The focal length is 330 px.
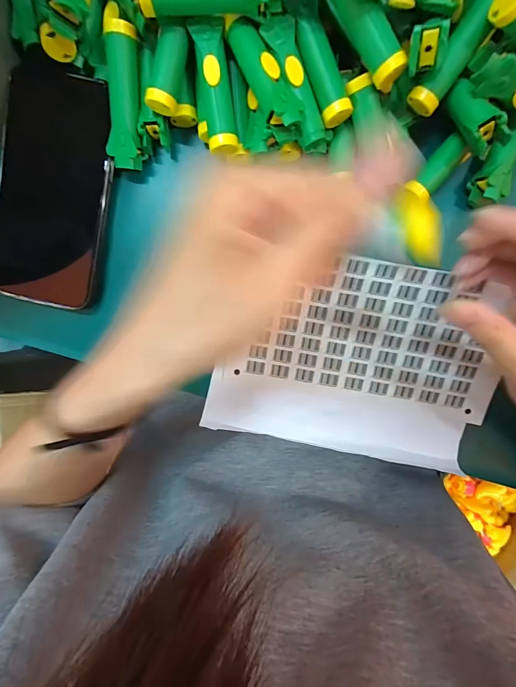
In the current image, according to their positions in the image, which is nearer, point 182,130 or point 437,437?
point 182,130

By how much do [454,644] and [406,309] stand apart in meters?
0.196

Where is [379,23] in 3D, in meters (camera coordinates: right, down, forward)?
(0.068, -0.180, 0.185)

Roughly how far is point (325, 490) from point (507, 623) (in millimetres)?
139

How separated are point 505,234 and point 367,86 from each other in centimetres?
12.6

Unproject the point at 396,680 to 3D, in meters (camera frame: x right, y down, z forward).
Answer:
(0.067, 0.164, 0.160)

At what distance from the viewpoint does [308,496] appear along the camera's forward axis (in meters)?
0.289

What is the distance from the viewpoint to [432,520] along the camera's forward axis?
0.259 meters

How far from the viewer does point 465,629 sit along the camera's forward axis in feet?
0.570

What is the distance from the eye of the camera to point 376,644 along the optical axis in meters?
0.172

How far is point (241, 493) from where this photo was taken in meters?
0.276

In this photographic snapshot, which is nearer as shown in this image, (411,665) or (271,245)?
(271,245)

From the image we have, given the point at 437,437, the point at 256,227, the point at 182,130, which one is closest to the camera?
the point at 256,227

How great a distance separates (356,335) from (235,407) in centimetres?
11.1

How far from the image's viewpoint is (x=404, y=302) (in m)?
0.240

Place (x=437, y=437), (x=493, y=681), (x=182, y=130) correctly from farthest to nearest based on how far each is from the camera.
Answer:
(x=437, y=437), (x=182, y=130), (x=493, y=681)

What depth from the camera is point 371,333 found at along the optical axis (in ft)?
0.828

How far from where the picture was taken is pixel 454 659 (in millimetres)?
168

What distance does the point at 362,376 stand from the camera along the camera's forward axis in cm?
26.2

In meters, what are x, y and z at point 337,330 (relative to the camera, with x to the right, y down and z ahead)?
(0.061, -0.010, 0.254)

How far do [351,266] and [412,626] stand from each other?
220 mm

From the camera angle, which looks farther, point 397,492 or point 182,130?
point 397,492

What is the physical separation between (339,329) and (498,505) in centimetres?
83.0
